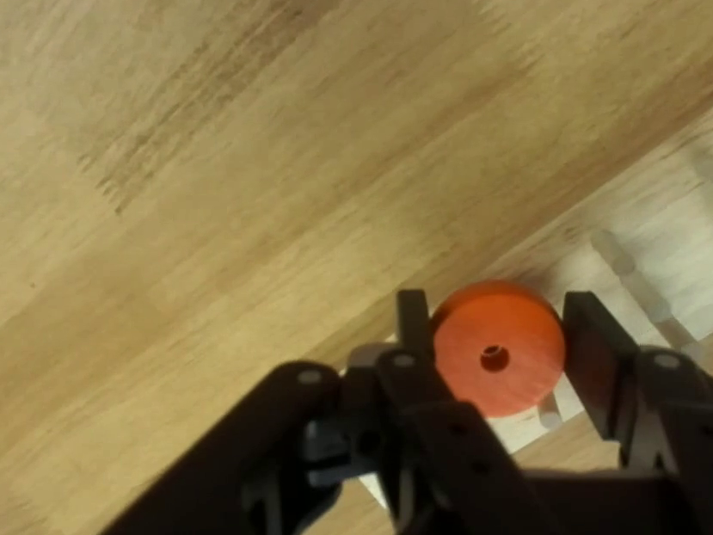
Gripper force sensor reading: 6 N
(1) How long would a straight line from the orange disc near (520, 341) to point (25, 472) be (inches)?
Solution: 8.0 inches
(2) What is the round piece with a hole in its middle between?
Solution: The black gripper fingers
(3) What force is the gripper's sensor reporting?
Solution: The gripper's force sensor is reporting 6 N.
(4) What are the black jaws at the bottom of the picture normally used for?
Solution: Gripping and holding objects
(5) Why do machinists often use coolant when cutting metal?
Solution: It carries heat away and reduces friction, which helps the cutting tool last longer.
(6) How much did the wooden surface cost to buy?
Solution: Can't tell from the photo
